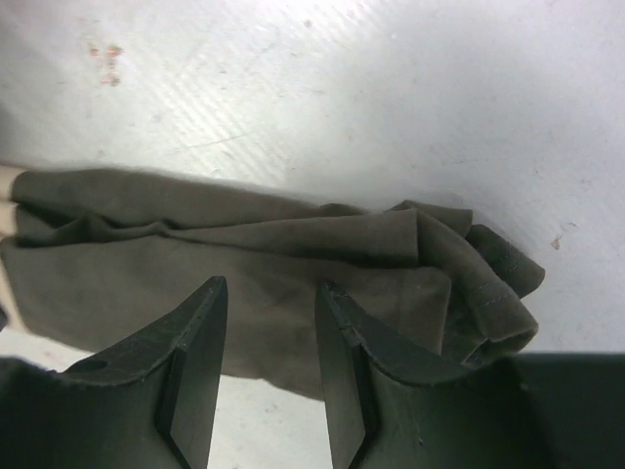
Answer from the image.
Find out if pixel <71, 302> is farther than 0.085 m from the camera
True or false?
True

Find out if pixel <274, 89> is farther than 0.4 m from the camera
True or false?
False

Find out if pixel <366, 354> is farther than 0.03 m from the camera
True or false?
True

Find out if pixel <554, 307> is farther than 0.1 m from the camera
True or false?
True

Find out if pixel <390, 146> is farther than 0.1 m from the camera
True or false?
True

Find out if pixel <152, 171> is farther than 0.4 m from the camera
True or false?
False

